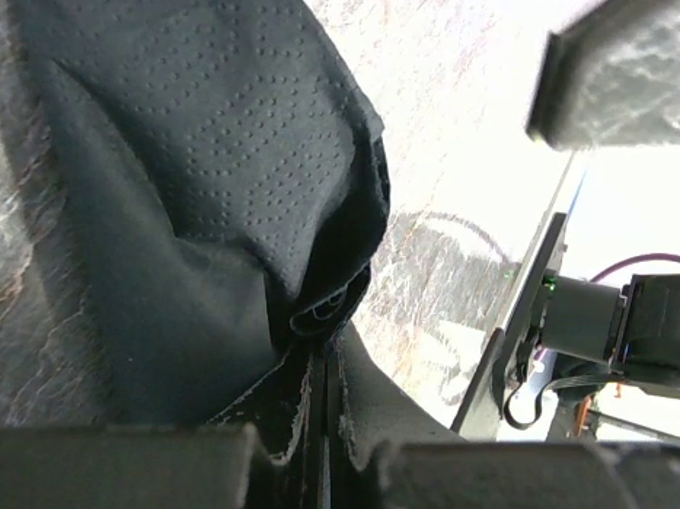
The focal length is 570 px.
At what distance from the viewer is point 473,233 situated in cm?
29.3

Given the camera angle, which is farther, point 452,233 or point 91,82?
point 452,233

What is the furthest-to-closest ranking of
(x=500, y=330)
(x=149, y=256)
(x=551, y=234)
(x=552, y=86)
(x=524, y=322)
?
(x=551, y=234) → (x=524, y=322) → (x=500, y=330) → (x=149, y=256) → (x=552, y=86)

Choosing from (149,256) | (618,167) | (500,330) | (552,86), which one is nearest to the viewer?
(552,86)

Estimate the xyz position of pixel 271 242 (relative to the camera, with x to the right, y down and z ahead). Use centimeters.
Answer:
(-1.2, -0.2, 9.8)

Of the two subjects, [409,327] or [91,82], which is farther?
[409,327]

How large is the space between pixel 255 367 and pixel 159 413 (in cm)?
1.9

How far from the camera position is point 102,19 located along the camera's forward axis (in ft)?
0.238

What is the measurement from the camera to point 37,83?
75mm

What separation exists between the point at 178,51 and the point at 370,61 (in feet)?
0.294

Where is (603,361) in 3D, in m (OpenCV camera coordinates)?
(0.203, 0.082, 0.439)

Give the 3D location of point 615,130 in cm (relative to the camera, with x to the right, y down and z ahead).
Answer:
(3.0, -1.4, 6.3)

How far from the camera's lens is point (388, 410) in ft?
0.284

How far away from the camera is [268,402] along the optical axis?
0.091 meters

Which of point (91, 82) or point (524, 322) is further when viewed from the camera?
point (524, 322)

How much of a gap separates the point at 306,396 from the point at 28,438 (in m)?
0.062

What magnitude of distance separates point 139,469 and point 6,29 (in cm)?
6.5

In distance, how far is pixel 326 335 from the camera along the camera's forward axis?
4.91 inches

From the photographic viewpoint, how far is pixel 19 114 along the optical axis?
0.076 m

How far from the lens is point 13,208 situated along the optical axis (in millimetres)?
78

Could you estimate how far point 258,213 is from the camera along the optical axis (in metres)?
0.094

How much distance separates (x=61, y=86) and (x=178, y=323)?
0.130ft

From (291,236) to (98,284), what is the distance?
33 millimetres
